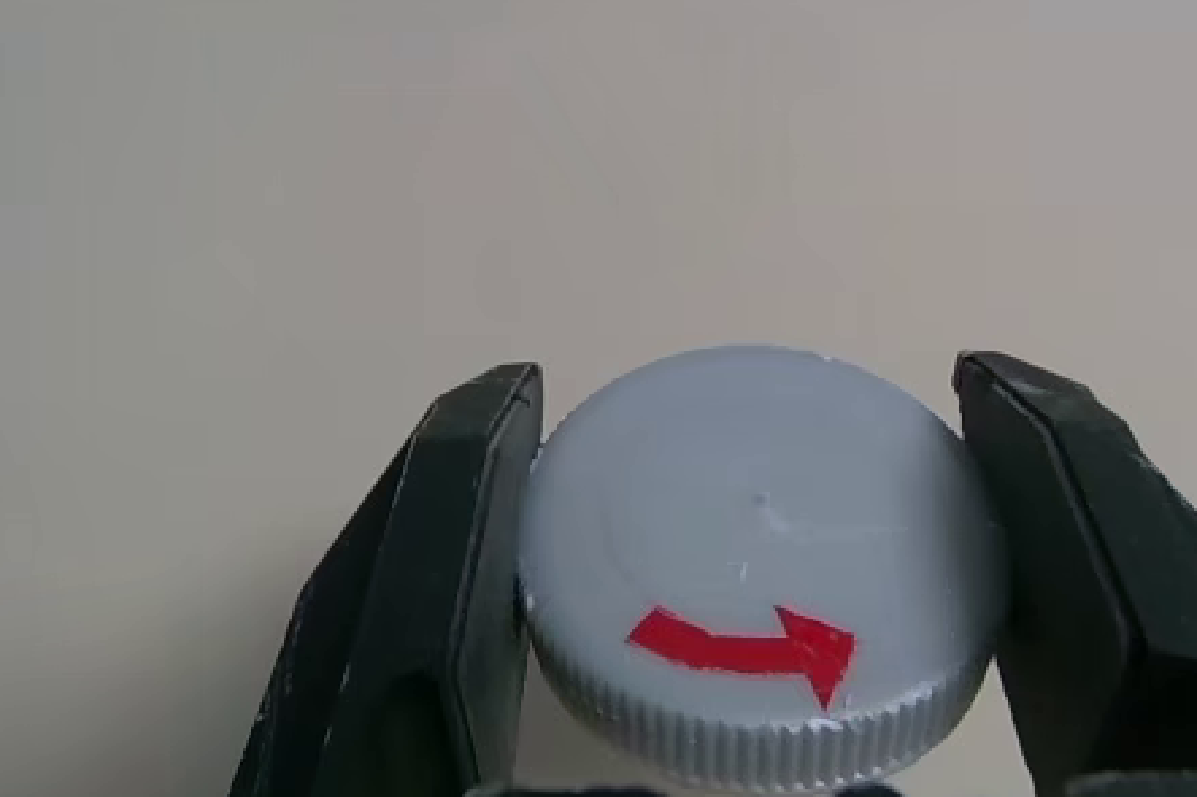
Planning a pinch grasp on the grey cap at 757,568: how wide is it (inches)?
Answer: ~1.9in
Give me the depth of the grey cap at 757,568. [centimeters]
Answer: ~10.1cm
